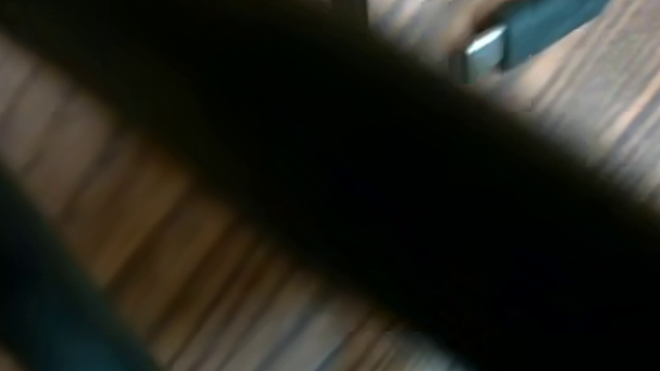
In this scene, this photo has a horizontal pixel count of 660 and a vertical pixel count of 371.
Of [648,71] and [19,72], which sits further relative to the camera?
[648,71]

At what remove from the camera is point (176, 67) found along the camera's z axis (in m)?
0.090

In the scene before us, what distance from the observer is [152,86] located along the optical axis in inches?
3.53

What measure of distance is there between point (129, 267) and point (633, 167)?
101mm

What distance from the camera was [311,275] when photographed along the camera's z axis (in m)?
0.103

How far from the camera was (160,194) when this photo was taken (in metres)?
0.094

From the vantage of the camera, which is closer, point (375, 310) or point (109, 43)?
point (109, 43)

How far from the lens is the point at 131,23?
0.087 meters

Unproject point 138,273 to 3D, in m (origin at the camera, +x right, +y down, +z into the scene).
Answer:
(-0.032, 0.015, 0.096)

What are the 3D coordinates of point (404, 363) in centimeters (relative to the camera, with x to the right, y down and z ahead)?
(1.5, 3.6, 11.2)

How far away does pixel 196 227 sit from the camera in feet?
0.316

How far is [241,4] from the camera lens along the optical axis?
90 millimetres

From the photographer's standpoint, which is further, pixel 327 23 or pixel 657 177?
pixel 657 177

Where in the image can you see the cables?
(556, 9)

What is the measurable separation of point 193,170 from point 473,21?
55 mm

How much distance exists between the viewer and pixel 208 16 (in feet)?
0.292

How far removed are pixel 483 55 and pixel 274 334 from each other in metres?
0.063
